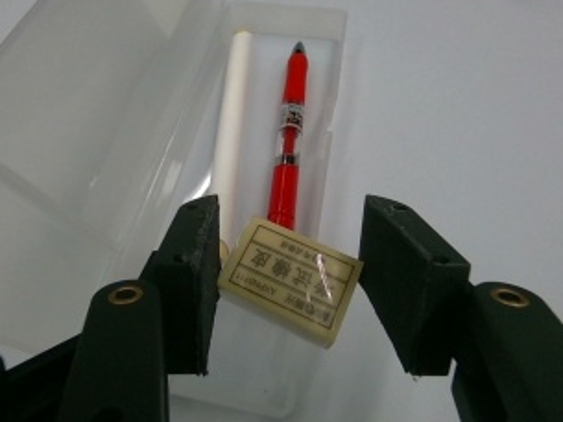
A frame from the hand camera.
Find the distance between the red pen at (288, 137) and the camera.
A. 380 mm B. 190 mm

B

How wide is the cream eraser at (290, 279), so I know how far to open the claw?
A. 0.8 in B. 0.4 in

A

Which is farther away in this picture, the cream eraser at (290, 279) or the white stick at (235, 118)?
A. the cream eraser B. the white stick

B

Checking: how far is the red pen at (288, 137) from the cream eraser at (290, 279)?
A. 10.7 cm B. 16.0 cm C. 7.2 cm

A

